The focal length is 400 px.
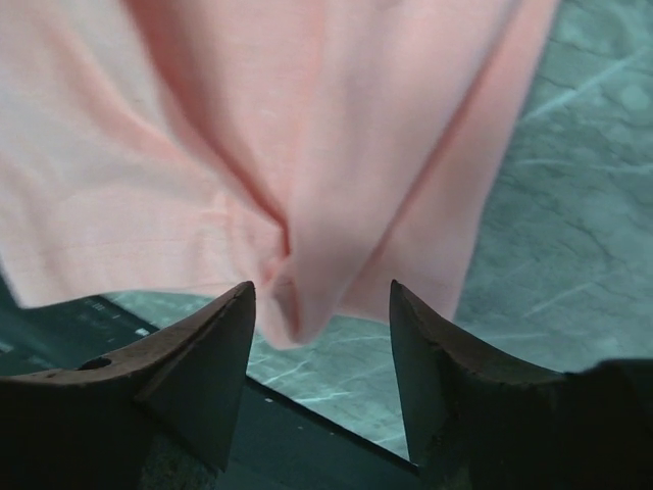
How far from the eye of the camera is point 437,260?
162 mm

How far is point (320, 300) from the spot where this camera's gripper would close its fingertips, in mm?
18

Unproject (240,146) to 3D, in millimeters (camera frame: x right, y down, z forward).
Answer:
(-36, -37, 153)

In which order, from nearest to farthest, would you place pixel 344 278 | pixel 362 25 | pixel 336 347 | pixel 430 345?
pixel 430 345, pixel 362 25, pixel 344 278, pixel 336 347

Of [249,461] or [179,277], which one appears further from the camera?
[249,461]

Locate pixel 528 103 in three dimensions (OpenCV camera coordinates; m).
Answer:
(0.065, -0.047, 0.134)

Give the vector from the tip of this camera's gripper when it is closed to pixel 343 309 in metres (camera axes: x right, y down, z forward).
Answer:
(0.009, 0.011, 0.031)

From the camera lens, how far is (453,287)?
16.9cm

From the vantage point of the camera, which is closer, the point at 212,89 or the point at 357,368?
the point at 212,89

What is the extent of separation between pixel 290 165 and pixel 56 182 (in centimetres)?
10.5

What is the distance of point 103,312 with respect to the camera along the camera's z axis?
8.33 inches

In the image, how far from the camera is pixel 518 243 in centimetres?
15.9

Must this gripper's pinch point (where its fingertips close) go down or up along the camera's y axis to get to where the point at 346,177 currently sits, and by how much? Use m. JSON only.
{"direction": "up", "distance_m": 0.041}

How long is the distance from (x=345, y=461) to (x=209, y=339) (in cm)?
18.9

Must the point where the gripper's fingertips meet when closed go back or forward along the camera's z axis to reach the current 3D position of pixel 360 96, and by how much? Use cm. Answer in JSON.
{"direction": "back", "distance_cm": 2.1}

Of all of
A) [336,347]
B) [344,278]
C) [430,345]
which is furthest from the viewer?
[336,347]

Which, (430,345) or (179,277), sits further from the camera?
(179,277)

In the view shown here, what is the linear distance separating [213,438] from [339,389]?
125mm

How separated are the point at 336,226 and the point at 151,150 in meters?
0.080

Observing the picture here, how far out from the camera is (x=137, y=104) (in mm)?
146

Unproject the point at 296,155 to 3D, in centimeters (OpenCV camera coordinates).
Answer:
(-1.4, -3.2, 14.9)

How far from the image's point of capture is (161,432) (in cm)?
7.0

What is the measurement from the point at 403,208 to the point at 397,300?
39mm

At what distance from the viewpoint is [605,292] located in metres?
0.164

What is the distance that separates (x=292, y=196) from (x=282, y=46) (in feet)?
0.168

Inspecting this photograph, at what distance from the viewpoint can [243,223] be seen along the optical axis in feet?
0.535

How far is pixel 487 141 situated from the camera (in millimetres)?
137
